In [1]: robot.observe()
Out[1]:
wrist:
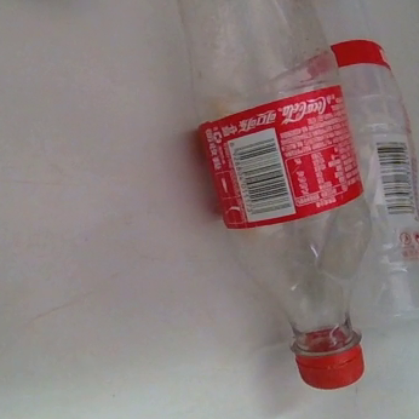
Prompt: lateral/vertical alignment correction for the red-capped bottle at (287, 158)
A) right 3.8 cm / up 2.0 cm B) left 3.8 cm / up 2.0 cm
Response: A

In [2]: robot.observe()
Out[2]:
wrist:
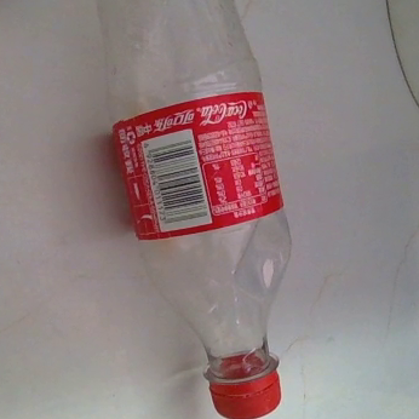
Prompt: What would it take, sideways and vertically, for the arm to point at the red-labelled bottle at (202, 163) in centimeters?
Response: Right 0.6 cm / up 1.9 cm

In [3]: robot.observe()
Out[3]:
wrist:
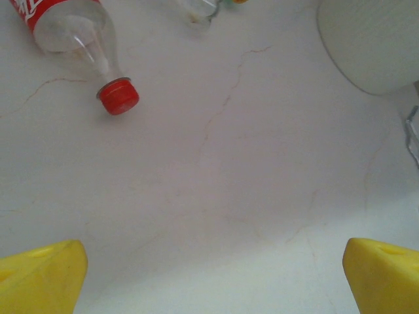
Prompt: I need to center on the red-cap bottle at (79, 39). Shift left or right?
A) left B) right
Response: A

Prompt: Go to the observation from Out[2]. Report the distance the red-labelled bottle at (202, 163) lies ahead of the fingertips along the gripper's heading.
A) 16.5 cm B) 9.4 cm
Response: B

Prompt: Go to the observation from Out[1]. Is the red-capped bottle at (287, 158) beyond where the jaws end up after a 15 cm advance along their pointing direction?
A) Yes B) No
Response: B

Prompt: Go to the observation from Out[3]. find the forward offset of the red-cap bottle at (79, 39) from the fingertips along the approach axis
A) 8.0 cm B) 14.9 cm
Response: B

